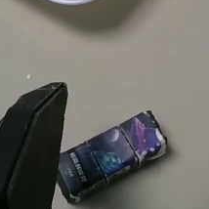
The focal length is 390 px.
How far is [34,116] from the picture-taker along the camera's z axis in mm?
99

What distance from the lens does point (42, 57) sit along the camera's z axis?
174 millimetres

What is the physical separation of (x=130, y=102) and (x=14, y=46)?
0.193 ft

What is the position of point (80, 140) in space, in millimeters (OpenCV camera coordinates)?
(-9, 14, 157)

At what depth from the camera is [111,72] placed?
0.168m

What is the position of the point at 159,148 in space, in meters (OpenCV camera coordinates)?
(0.020, 0.016, 0.140)

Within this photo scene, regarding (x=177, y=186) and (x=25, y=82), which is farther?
(x=25, y=82)

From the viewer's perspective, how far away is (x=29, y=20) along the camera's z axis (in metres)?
0.182

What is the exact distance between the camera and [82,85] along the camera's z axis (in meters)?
0.167

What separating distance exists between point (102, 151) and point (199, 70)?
0.191 feet

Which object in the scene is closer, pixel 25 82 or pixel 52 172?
pixel 52 172

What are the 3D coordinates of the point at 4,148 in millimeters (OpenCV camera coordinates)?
(-22, 10, 88)

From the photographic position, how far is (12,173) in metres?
0.083

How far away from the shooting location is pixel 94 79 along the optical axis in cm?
16.7

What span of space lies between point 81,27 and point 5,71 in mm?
39

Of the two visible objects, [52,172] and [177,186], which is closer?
[52,172]

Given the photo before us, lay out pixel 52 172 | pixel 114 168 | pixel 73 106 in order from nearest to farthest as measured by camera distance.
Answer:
pixel 52 172, pixel 114 168, pixel 73 106

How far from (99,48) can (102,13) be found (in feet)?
0.067

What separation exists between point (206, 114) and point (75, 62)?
0.061 metres

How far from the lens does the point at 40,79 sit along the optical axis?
0.169 m

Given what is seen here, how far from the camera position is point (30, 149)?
92 mm

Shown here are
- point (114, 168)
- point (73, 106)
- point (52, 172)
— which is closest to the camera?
point (52, 172)
